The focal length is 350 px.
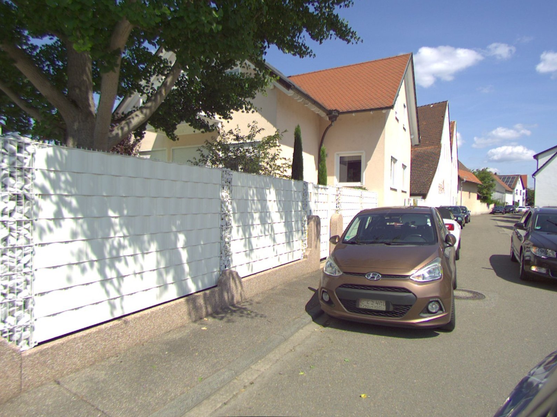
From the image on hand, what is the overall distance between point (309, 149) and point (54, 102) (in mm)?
10953

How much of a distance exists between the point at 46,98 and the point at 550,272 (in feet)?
28.1

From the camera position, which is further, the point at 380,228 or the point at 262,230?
the point at 380,228

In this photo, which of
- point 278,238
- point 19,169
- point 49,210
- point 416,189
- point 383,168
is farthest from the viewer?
point 416,189

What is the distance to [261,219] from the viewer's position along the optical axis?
593 cm

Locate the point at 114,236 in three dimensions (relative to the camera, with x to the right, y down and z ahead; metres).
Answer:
(-1.67, 0.27, 3.43)

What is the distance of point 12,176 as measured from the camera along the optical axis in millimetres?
2577

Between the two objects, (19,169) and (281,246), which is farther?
(281,246)

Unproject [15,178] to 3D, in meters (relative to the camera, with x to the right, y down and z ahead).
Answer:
(-2.06, -0.22, 2.59)

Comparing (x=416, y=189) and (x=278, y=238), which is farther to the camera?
(x=416, y=189)

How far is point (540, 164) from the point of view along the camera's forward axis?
42446 millimetres

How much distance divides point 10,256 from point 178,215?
1.87 m

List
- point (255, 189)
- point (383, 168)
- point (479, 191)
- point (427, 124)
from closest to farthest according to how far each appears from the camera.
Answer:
point (255, 189) → point (383, 168) → point (427, 124) → point (479, 191)

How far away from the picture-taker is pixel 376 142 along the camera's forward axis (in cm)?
1414

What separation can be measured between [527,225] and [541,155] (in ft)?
142

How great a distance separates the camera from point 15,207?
260 centimetres

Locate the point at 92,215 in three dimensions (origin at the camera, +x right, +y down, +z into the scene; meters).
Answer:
(-1.78, 0.06, 3.21)

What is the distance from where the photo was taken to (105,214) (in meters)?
3.34

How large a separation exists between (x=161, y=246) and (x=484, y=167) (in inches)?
2732

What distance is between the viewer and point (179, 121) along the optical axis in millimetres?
6680

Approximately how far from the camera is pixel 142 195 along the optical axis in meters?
3.71

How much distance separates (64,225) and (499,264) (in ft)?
30.9

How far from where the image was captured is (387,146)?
14.3m
